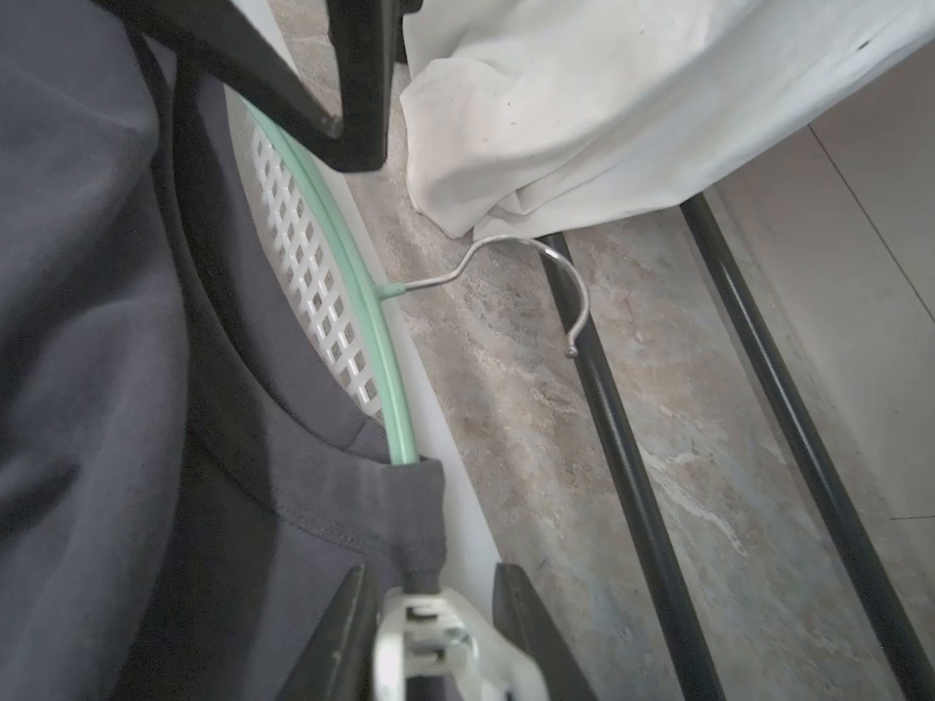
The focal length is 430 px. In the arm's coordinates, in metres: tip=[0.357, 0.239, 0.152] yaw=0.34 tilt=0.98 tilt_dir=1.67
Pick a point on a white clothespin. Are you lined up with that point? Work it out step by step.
White clothespin: pixel (435, 637)
Where the gripper would land if lowered vertically: (435, 585)
Gap right in the image ≈ -0.007 m
Gap up in the image ≈ -0.007 m
Image right, in the arm's axes = (cos(yaw), sin(yaw)) = (cos(0.34), sin(0.34)) = (0.943, 0.333)
Image up, in the arm's axes = (-sin(yaw), cos(yaw)) = (-0.333, 0.943)
Move = gap right · image right + gap up · image up = -0.007 · (0.943, 0.333) + (-0.007) · (-0.333, 0.943) = (-0.004, -0.009) m
New position = tip + move = (0.357, 0.239) + (-0.004, -0.009) = (0.353, 0.230) m
Length of the move = √((-0.004)² + (-0.009)²) = 0.010 m
Lined up (within 0.02 m)? 0.010 < 0.02, so yes
